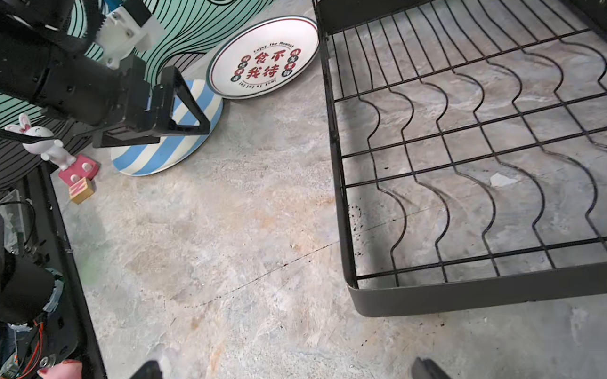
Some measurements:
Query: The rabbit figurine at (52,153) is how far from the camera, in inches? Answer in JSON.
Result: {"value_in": 19.1}
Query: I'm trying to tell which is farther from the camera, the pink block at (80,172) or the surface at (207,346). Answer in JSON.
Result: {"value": "pink block at (80,172)"}
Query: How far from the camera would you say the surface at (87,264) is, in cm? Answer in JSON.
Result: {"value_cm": 39.2}
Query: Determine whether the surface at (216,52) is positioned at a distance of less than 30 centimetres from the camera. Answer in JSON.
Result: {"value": false}
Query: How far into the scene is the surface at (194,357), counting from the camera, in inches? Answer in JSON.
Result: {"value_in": 11.3}
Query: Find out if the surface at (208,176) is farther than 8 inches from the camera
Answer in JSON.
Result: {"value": true}
